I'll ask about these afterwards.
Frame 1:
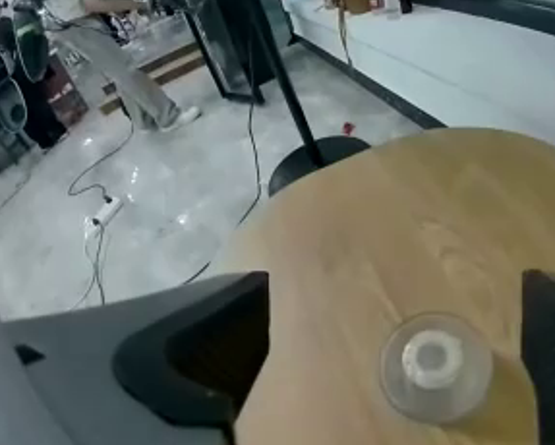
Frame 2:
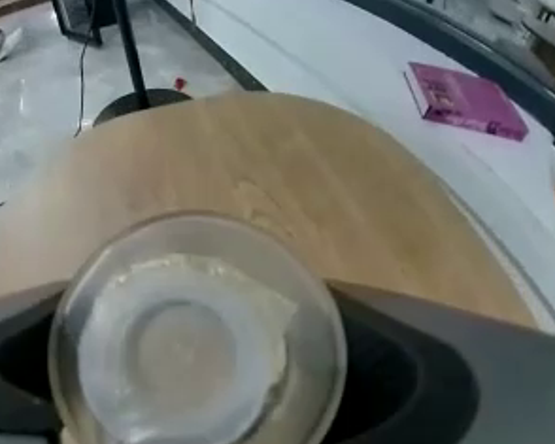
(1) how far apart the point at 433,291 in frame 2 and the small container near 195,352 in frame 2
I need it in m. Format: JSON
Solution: {"answer_m": 0.26}
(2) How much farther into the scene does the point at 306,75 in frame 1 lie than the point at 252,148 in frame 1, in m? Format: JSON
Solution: {"answer_m": 0.29}
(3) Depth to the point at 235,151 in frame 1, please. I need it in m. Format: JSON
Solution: {"answer_m": 1.44}
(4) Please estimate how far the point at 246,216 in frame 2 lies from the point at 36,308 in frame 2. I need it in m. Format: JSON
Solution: {"answer_m": 0.22}
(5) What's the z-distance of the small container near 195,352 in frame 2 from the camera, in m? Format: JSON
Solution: {"answer_m": 0.08}
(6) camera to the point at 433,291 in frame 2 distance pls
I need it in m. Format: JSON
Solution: {"answer_m": 0.27}
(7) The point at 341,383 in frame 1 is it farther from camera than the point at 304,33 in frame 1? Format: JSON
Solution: {"answer": false}
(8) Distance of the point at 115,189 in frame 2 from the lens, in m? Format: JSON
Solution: {"answer_m": 0.27}
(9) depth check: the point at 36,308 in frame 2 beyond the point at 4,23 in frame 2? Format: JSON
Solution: {"answer": false}
